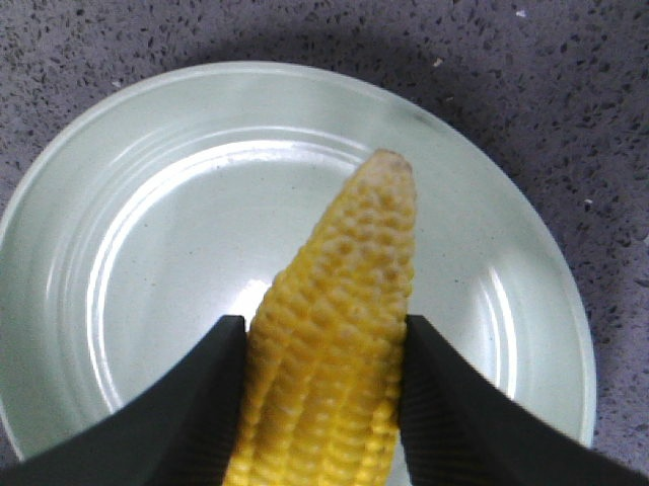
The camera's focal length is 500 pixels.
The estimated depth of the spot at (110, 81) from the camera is 172 mm.
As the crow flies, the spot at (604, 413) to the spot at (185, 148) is 156 mm.
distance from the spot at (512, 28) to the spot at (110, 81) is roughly 130 mm
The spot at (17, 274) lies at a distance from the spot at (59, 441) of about 64 mm.
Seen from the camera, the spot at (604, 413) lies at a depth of 159 mm.
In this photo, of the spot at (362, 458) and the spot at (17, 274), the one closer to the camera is the spot at (362, 458).
